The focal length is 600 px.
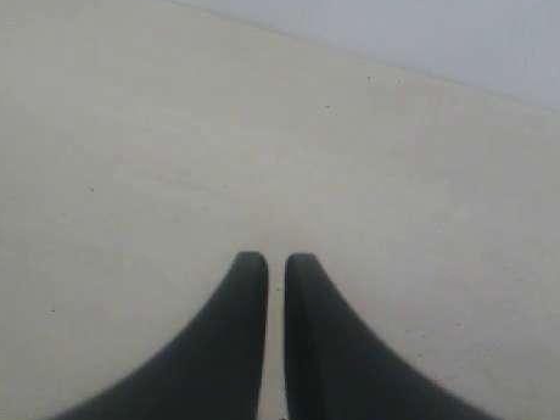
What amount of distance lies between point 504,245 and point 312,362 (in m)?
0.40

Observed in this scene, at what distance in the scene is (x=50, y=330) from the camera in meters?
0.30

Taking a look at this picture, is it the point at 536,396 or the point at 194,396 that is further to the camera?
the point at 536,396

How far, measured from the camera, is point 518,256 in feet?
1.43

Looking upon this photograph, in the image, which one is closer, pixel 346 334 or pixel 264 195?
pixel 346 334

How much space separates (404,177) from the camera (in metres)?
0.48

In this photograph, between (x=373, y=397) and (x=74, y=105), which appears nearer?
(x=373, y=397)

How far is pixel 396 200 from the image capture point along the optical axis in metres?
0.45

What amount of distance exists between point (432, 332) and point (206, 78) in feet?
0.97

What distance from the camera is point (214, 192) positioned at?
1.338ft

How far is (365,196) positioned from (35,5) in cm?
36.1

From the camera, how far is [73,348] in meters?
0.30

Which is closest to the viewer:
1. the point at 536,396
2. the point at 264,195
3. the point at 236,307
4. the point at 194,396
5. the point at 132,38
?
the point at 194,396

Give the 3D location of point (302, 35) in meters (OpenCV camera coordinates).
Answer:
(0.025, -0.190, 0.639)

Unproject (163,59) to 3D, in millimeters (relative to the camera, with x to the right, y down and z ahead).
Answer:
(-105, -137, 534)

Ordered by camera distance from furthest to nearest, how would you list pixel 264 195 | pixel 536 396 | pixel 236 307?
pixel 264 195 → pixel 536 396 → pixel 236 307

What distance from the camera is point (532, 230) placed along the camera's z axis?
0.46 meters

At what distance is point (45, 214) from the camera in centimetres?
35.8

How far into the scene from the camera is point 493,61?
0.63m

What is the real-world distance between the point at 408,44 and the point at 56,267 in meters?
0.45

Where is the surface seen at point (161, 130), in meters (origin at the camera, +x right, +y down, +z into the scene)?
(-0.089, -0.060, 0.448)

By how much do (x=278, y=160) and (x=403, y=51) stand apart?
26.2 centimetres

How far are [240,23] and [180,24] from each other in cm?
7.0
